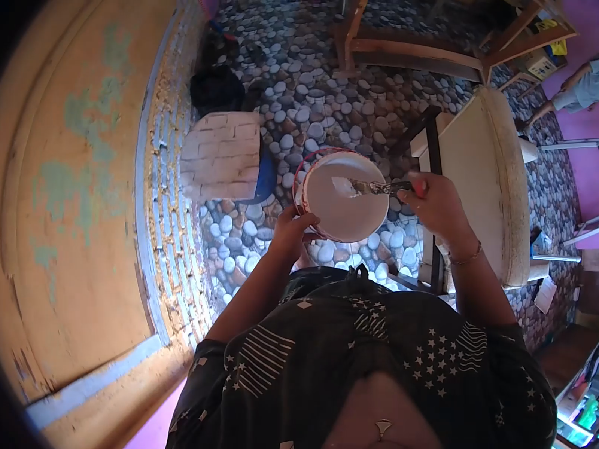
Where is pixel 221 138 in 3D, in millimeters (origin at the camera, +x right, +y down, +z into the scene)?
(-275, -295, 729)

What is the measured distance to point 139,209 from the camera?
66.4 centimetres

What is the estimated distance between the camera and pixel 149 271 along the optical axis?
653 mm

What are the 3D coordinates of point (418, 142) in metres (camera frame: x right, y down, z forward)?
(0.505, -0.357, 0.853)

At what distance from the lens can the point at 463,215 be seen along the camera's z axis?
0.253m

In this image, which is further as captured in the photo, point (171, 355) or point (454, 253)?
point (171, 355)

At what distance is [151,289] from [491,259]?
98.6 centimetres

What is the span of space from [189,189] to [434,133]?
883mm

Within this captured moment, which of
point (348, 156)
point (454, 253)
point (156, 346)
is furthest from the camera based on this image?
point (156, 346)

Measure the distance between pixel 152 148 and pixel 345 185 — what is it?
0.813 meters

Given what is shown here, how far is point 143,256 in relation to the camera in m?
0.643

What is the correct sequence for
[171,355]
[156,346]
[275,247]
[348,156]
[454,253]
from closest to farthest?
[454,253] → [275,247] → [348,156] → [156,346] → [171,355]

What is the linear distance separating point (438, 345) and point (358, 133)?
1.179 metres

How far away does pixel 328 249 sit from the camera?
3.841 ft

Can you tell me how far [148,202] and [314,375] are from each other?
828 mm

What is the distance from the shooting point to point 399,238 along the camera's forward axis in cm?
115.3

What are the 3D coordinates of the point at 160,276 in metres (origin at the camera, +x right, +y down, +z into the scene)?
(-0.526, 0.194, 0.732)

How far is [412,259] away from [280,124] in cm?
103.4

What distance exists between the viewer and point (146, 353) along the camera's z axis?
50.3 cm

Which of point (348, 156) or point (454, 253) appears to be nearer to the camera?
point (454, 253)

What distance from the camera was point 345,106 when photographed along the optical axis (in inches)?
46.23

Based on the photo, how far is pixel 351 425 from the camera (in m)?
0.133
